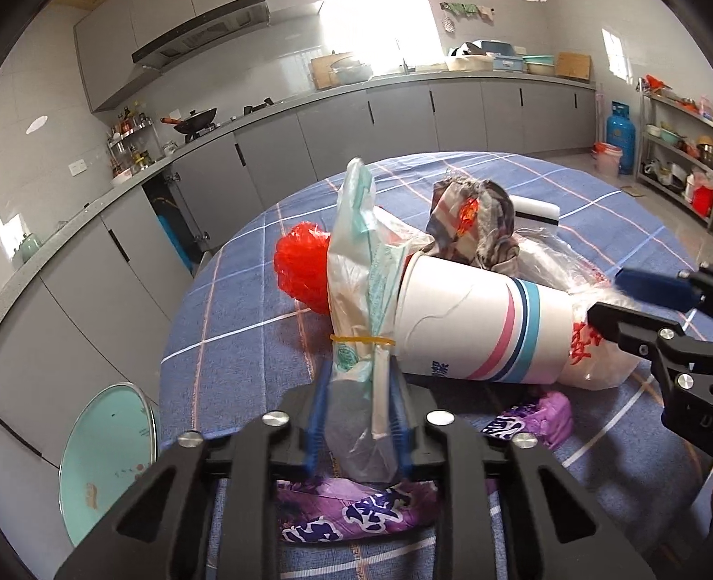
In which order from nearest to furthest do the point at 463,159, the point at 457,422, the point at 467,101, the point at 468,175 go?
the point at 457,422, the point at 468,175, the point at 463,159, the point at 467,101

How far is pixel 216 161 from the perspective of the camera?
1.396 meters

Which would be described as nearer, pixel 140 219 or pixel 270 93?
pixel 140 219

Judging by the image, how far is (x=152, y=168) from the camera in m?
1.077

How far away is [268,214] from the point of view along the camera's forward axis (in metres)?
0.387

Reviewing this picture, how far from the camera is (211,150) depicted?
135.0cm

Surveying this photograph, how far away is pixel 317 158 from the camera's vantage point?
157.0 centimetres

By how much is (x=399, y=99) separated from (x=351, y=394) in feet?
5.983

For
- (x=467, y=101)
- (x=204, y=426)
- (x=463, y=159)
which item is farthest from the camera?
(x=467, y=101)

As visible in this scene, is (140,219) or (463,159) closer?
(463,159)

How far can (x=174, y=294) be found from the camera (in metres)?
1.118

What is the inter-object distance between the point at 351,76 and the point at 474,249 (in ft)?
5.746

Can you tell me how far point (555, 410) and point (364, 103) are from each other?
5.769 ft

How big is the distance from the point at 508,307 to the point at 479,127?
6.895 feet

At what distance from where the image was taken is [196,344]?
0.696 feet

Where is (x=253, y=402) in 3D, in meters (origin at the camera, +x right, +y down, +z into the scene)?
(-0.065, 0.070, 0.159)

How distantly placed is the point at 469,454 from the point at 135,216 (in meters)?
1.331

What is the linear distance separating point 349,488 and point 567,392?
0.402 ft

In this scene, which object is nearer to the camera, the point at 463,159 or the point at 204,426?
the point at 204,426

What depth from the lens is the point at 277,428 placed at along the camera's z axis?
7.1cm

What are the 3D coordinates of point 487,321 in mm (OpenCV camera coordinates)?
(57, 14, 113)

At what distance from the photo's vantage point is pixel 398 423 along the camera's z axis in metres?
0.077

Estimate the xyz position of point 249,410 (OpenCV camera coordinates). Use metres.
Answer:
(-0.066, 0.074, 0.154)
